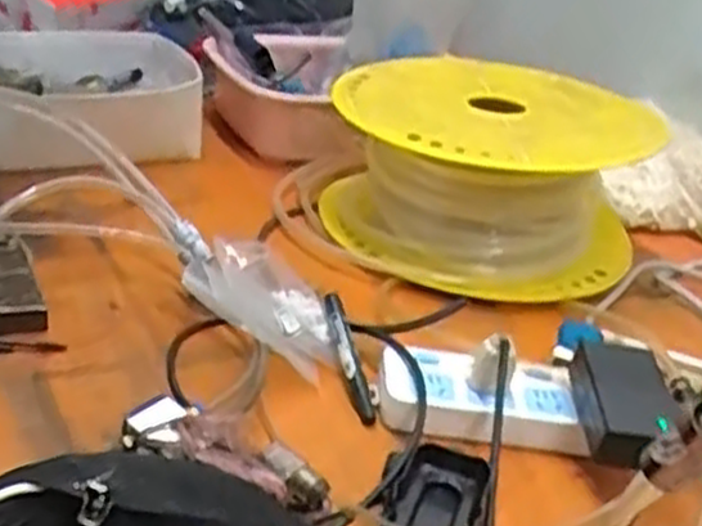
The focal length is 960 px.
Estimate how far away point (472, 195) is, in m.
0.840
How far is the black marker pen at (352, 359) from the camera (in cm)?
72.2
